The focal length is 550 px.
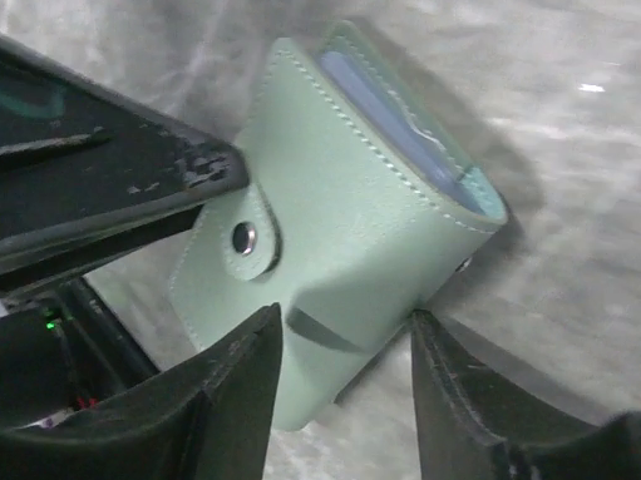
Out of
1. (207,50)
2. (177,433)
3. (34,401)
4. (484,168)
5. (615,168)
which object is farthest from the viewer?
(34,401)

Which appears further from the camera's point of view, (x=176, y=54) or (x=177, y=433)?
(x=176, y=54)

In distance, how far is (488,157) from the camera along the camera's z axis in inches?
5.27

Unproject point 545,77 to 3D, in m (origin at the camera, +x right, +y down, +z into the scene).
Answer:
(0.051, -0.037, 0.120)

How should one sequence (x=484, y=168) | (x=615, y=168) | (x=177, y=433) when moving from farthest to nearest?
(x=484, y=168)
(x=615, y=168)
(x=177, y=433)

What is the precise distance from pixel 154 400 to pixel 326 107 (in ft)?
0.265

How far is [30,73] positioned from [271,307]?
85 mm

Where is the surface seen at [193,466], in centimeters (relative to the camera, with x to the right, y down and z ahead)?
(-1.6, 3.0, 7.2)

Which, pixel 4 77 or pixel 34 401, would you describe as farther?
pixel 34 401

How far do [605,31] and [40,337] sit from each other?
301mm

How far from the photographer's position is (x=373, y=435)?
18.3 cm

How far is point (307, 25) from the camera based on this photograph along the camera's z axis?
0.546 ft

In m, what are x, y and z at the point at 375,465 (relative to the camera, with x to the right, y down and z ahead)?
(0.019, 0.078, 0.185)

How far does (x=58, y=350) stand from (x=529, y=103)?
0.915ft

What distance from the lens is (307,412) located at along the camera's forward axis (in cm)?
17.1

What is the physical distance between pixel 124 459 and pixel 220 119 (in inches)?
6.52

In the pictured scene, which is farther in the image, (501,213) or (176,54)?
(176,54)

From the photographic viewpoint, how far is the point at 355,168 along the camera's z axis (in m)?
0.131

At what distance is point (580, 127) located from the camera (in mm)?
117

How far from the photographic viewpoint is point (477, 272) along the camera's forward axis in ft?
0.468

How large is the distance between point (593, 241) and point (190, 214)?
0.122 metres

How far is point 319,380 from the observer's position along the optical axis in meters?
0.162

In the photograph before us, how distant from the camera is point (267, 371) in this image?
125 mm
